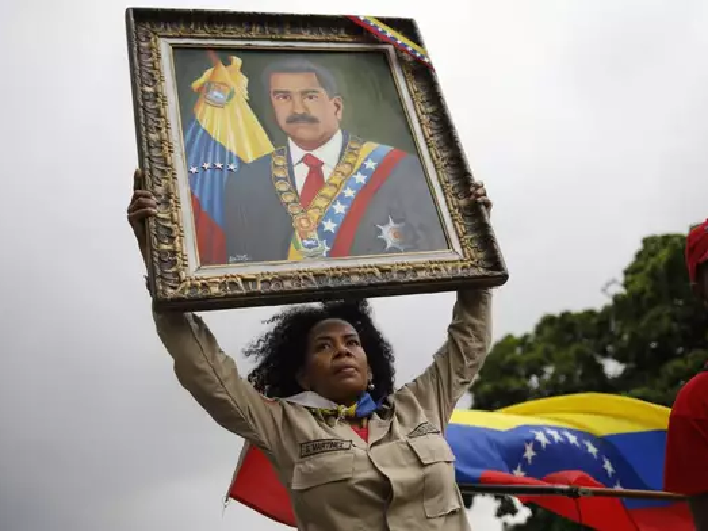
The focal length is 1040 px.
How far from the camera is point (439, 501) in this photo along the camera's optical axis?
12.0ft

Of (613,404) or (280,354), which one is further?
(613,404)

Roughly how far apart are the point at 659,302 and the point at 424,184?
12.7m

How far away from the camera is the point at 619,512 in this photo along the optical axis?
6.51 m

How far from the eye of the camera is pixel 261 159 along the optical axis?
159 inches

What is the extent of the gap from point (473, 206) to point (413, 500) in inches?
47.1

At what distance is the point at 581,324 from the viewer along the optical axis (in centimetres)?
1781

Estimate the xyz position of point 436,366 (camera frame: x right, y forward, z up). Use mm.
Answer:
(330, 4160, -404)

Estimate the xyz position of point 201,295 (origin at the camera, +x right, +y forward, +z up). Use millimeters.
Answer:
(-510, 3488, -102)

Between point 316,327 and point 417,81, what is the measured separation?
117 centimetres

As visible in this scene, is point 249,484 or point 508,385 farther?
point 508,385

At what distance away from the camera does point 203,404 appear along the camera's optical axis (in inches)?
145

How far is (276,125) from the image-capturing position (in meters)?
4.18

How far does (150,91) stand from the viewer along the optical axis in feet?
13.3

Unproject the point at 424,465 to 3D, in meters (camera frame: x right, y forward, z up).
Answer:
(0.25, 3.67, -0.71)

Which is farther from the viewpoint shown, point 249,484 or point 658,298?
point 658,298

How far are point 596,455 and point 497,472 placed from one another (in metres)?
0.92

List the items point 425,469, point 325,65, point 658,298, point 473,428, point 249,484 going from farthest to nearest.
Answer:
point 658,298
point 473,428
point 249,484
point 325,65
point 425,469

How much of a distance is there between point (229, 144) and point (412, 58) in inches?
39.4

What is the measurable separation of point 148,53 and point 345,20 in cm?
91

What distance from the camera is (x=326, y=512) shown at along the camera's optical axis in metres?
3.53

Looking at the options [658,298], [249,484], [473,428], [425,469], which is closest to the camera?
[425,469]

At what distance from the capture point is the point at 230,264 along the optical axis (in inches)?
144
